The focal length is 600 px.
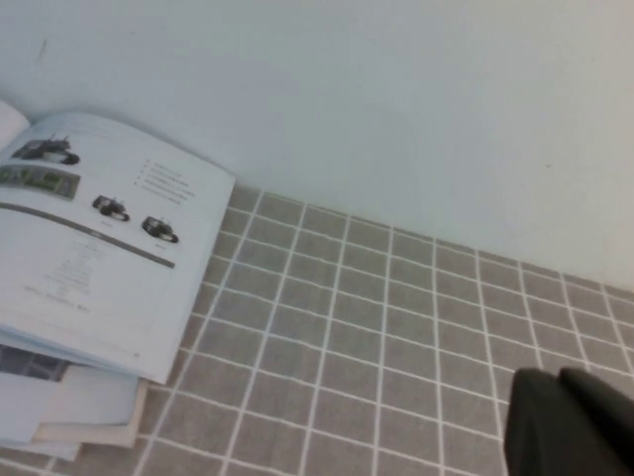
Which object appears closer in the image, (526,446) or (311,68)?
(526,446)

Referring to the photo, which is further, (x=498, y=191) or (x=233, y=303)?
(x=498, y=191)

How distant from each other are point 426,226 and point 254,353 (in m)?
0.276

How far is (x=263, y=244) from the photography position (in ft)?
1.883

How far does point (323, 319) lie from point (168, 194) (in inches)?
7.36

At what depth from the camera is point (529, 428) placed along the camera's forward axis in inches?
3.96

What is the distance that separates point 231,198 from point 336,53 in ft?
0.586

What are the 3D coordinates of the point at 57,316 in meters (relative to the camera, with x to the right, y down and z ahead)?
(-0.172, 0.044, 0.404)

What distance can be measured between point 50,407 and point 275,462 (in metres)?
0.144

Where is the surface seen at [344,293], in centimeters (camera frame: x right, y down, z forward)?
(2.6, 3.8, 54.7)

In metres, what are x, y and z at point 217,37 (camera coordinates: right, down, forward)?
(-0.090, -0.196, 0.553)

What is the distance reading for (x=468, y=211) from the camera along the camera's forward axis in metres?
0.637

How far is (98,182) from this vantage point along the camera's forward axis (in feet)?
1.727

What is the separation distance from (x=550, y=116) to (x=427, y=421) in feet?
1.009

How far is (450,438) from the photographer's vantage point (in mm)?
447

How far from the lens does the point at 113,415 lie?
0.376 meters

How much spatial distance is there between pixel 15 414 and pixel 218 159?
342mm

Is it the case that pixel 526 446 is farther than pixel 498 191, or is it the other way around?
pixel 498 191

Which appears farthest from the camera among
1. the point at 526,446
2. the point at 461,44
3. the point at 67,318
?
the point at 461,44

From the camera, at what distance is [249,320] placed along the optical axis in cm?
48.8

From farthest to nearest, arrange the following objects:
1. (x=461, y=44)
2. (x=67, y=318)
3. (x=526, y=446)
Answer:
(x=461, y=44) > (x=67, y=318) > (x=526, y=446)

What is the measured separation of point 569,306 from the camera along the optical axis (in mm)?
625

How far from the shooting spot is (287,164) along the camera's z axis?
62.6 cm
